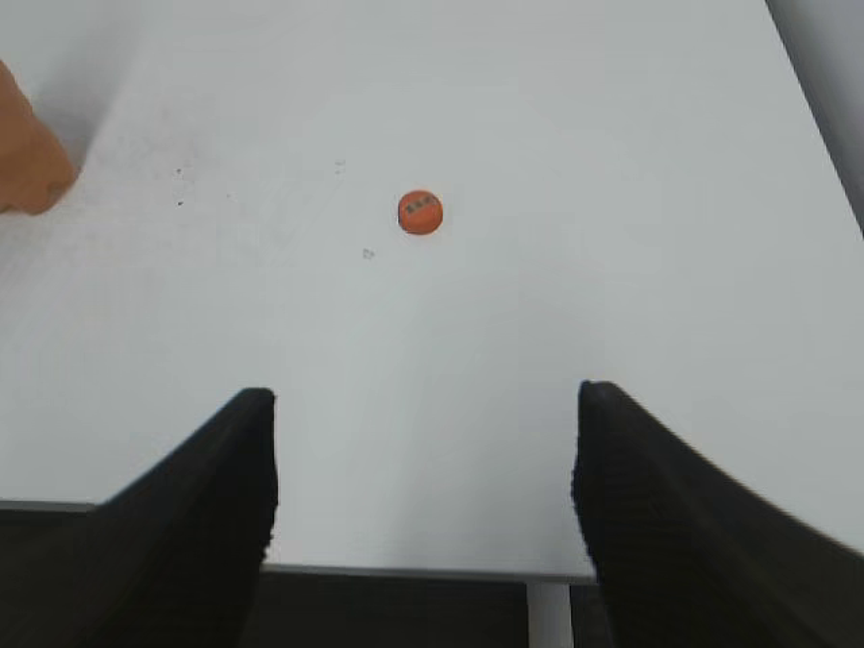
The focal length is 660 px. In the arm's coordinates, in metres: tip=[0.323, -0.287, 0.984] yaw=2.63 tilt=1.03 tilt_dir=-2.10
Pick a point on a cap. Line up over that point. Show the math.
Cap: at (420, 211)
Where the gripper would land: (408, 630)
Offset right in the picture: about 0.007 m
Offset up in the picture: about 0.233 m
Picture right, in the arm's axes = (cos(yaw), sin(yaw)) = (cos(2.63), sin(2.63)) = (-0.872, 0.490)
Picture up, in the arm's axes = (-sin(yaw), cos(yaw)) = (-0.490, -0.872)
Move = offset right * picture right + offset up * picture up = 0.007 * (-0.872, 0.490) + 0.233 * (-0.490, -0.872) = (-0.120, -0.200) m
New position = tip + move = (0.323, -0.287) + (-0.120, -0.200) = (0.203, -0.487) m
Distance to move = sqrt((-0.120)^2 + (-0.200)^2) = 0.233 m
Lined up before the move (within 0.02 m)? 0.233 >= 0.02, so no
